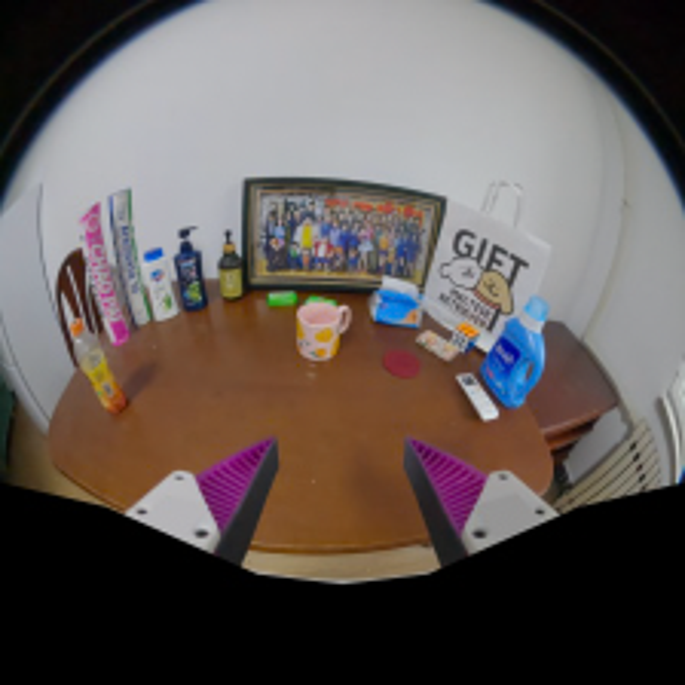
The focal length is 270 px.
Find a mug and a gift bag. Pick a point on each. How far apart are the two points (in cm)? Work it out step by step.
Mug: at (322, 328), depth ~ 53.6 cm
Gift bag: at (478, 282), depth ~ 62.5 cm
Difference in the image plane ~ 41.4 cm
Depth difference = 62.5 - 53.6 = 8.9 cm
Total distance = sqrt(difference in the image plane**2 + depth difference**2) = sqrt(41.4**2 + 8.9**2) = 42.3 cm
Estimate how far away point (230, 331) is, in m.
0.638
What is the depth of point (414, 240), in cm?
79.0
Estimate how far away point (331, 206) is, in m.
0.716
